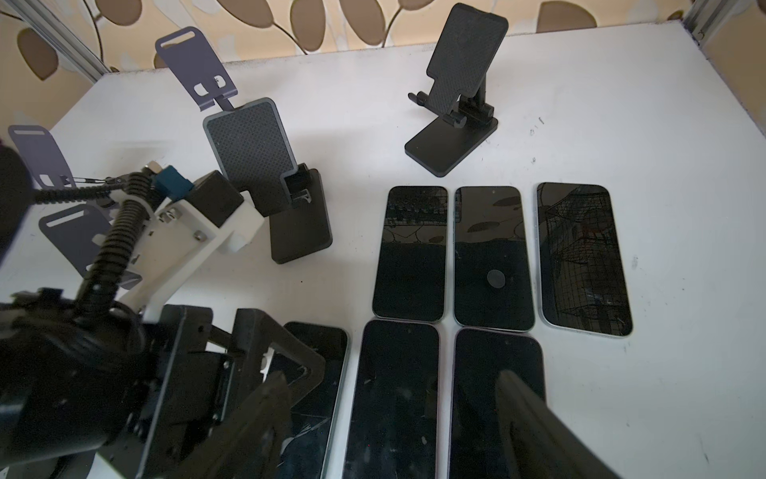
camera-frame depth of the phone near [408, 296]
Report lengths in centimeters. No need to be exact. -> Approx. 26 cm
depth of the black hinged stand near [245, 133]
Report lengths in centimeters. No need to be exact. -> Approx. 25 cm
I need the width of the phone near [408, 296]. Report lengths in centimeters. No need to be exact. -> Approx. 7 cm
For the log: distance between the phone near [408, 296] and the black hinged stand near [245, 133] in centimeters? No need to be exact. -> Approx. 21 cm
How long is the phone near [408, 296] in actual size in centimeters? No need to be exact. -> Approx. 14 cm
